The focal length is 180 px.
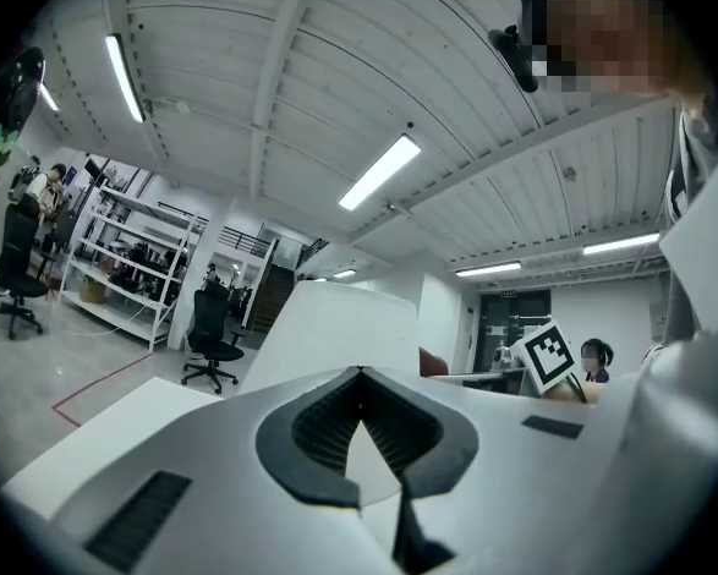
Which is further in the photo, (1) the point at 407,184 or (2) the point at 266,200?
(2) the point at 266,200

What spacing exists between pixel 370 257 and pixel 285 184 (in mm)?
2243

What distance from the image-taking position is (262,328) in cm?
475.6

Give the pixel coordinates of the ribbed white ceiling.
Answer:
[269, 65]

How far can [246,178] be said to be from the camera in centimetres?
244.0

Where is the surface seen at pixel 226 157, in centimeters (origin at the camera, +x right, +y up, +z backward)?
(-195.2, 191.3, -199.1)

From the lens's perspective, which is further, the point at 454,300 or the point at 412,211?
the point at 454,300

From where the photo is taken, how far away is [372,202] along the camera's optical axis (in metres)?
2.563

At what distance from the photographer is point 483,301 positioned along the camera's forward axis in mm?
4237

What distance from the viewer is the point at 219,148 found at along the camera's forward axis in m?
1.821

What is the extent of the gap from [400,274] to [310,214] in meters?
2.234

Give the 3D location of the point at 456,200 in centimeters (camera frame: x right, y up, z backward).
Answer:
(127.5, 112.5, -208.2)

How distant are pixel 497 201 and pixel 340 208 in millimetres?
2301

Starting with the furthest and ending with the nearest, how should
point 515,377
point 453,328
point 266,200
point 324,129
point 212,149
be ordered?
point 453,328 > point 266,200 > point 212,149 > point 324,129 > point 515,377

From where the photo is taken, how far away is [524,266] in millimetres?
2906

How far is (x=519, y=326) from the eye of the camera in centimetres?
335.5

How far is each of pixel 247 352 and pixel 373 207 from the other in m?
3.286

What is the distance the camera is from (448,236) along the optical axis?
2.912m
